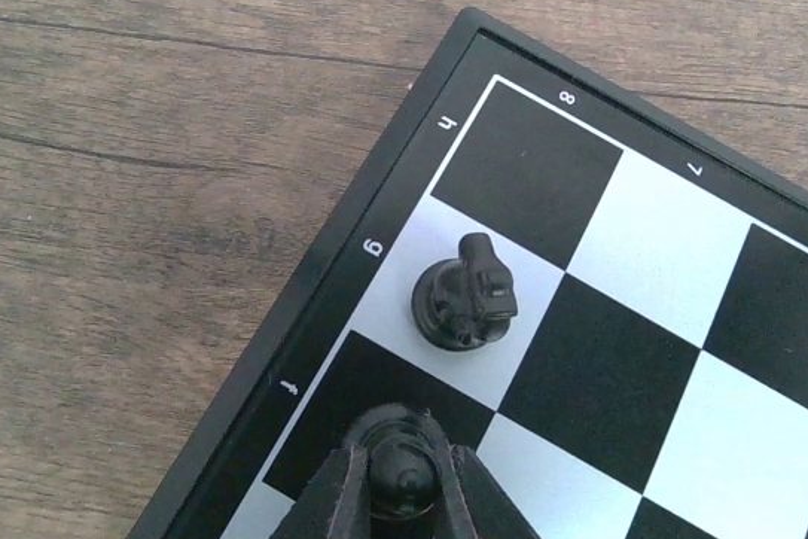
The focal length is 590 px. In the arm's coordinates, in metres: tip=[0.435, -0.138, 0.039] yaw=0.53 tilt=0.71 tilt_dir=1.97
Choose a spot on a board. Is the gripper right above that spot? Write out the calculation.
Board: pixel (668, 243)
Spot straight below the gripper: (402, 482)
Error right in the image ≈ 0.058 m
Error up in the image ≈ 0.045 m
Image right, in the arm's axes = (cos(yaw), sin(yaw)) = (cos(0.53), sin(0.53)) = (0.863, 0.506)
Image up, in the arm's axes = (-sin(yaw), cos(yaw)) = (-0.506, 0.863)
Move = error right × image right + error up × image up = 0.058 × (0.863, 0.506) + 0.045 × (-0.506, 0.863) = (0.027, 0.068) m
New position = tip + move = (0.435, -0.138) + (0.027, 0.068) = (0.462, -0.070) m
Distance to move = √(0.027² + 0.068²) = 0.073 m
Lined up (within 0.02 m)? 0.073 ≥ 0.02, so no
